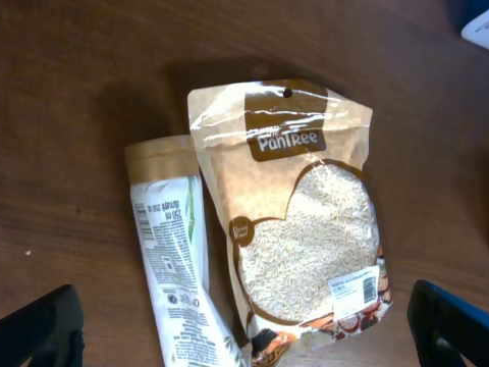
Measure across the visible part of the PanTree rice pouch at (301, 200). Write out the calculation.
True span ≈ 22.2 cm
Opposite edges: (270, 82), (338, 339)
Apparent span = √((338 − 270)² + (339 − 82)²) = 266 px
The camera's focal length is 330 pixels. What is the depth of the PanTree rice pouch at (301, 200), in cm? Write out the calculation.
Depth = focal length × true span ÷ apparent span = 330 × 22.2 ÷ 266 = 27.5 cm
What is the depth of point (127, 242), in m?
0.249
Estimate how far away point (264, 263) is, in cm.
26.4
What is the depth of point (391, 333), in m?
0.324
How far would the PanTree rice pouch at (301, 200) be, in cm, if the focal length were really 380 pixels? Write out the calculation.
Depth = focal length × true span ÷ apparent span = 380 × 22.2 ÷ 266 = 31.7 cm
